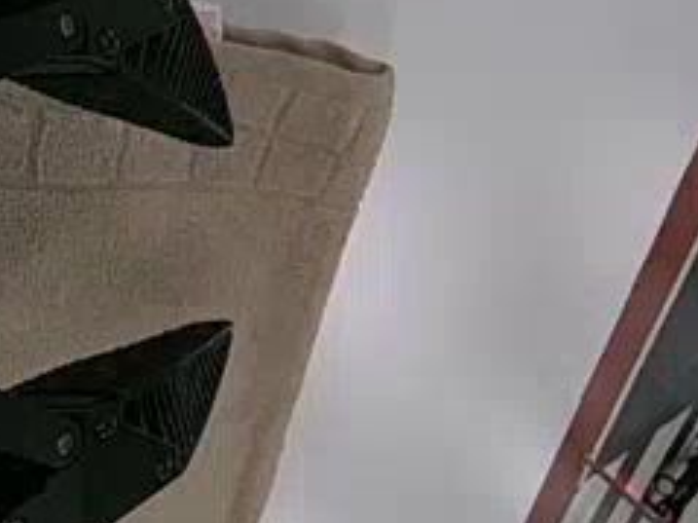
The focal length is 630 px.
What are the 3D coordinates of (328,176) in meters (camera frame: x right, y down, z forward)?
(-0.008, -0.039, 0.292)

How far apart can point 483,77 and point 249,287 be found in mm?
169

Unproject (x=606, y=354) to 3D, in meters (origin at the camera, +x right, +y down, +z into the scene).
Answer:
(1.358, 0.500, 3.200)

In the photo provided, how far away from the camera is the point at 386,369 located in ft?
1.444

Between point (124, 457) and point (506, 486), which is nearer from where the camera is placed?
point (124, 457)

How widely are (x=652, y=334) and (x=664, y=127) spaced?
10.005ft

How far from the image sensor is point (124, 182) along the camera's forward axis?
0.837 ft

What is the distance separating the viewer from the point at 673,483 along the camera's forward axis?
16.262ft

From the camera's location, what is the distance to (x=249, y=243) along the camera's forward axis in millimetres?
302

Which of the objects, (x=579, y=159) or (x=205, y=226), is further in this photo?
(x=579, y=159)

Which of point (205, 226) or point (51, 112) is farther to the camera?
point (205, 226)

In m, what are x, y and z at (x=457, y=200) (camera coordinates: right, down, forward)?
(0.067, -0.038, 0.387)

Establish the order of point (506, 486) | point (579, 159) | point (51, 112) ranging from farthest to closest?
1. point (506, 486)
2. point (579, 159)
3. point (51, 112)

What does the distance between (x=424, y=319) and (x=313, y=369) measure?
0.088 meters

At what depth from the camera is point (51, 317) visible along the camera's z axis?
0.271 m

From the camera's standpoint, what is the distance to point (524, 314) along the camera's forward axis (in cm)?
51.3

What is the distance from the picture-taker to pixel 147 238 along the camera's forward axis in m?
0.274

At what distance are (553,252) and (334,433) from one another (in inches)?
8.51

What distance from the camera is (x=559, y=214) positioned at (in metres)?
0.464

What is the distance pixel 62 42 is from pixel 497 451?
1.928 feet

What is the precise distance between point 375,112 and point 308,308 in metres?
0.113

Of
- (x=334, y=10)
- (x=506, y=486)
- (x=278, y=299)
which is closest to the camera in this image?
(x=334, y=10)

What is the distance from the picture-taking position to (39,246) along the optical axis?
252mm
